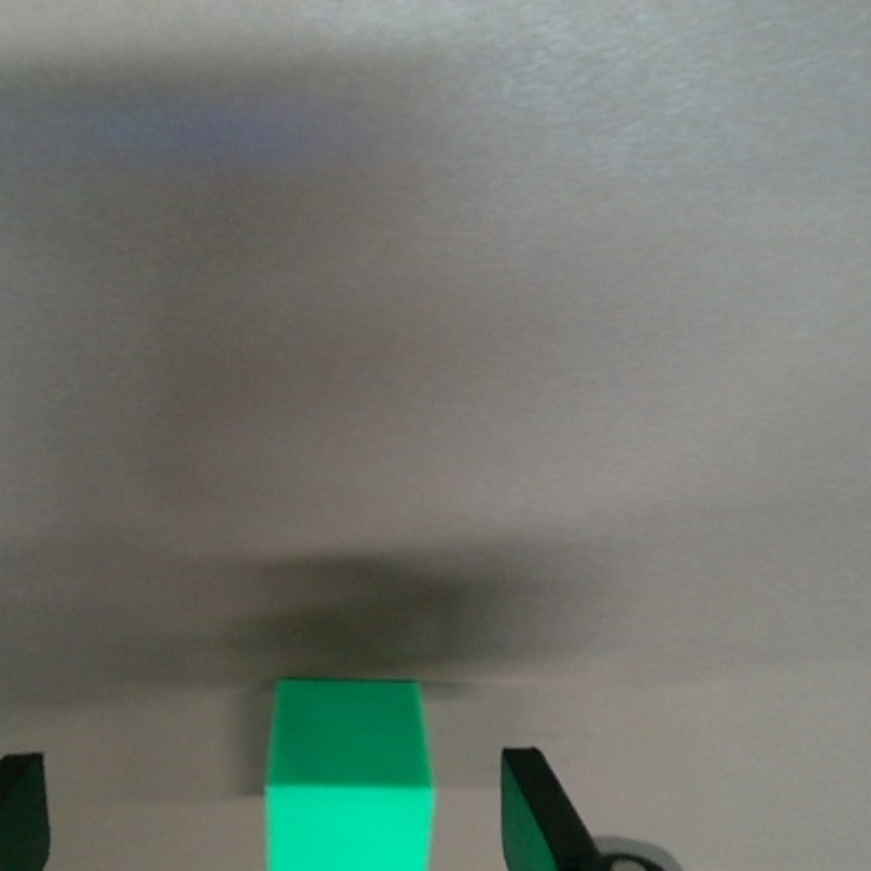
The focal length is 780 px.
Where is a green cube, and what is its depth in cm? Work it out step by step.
Location: (350, 794)
Edge pixels: (266, 788), (434, 793)
Apparent size = √((434 − 266)² + (793 − 788)²) = 168 px
Physical size ≈ 3.5 cm
Depth = focal length × physical size ÷ apparent size = 780 × 3.5 ÷ 168 = 16.2 cm
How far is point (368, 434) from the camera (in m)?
0.16
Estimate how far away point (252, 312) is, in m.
0.15
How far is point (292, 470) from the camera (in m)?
0.17
